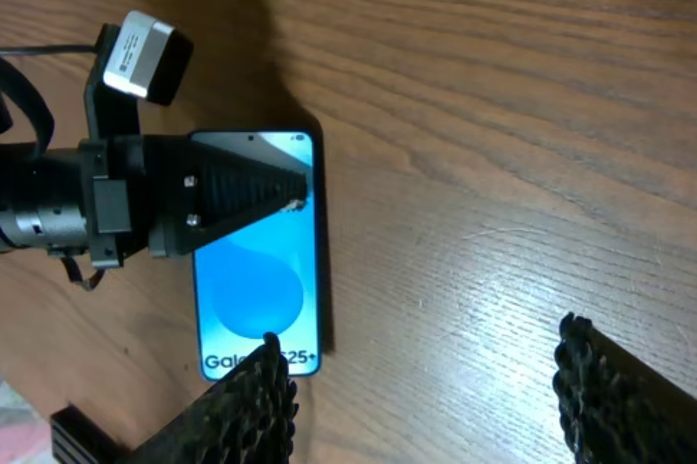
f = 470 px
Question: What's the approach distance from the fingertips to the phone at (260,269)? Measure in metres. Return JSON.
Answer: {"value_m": 0.175}

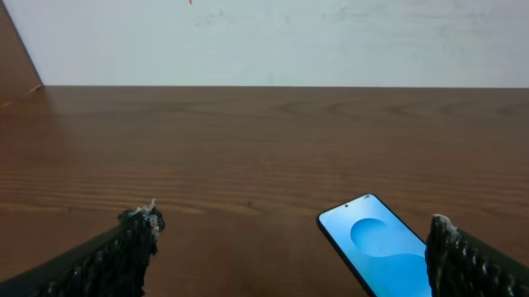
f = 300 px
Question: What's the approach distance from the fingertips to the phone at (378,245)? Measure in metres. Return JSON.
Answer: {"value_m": 0.132}

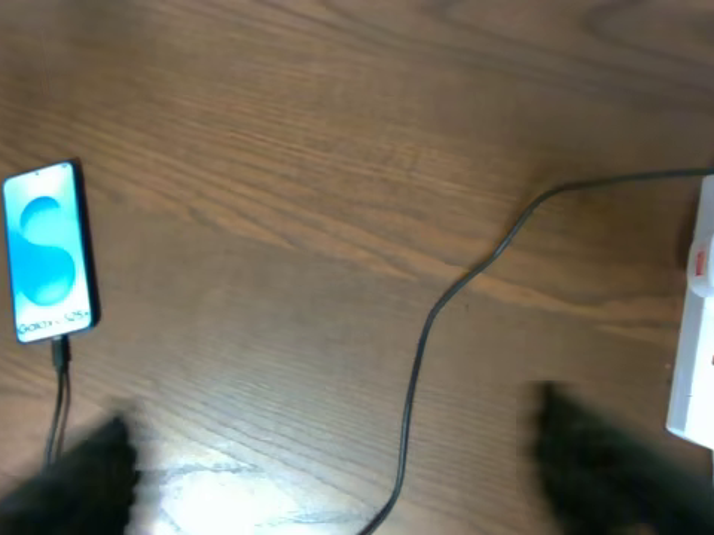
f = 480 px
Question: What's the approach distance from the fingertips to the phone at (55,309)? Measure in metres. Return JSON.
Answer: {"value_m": 0.291}

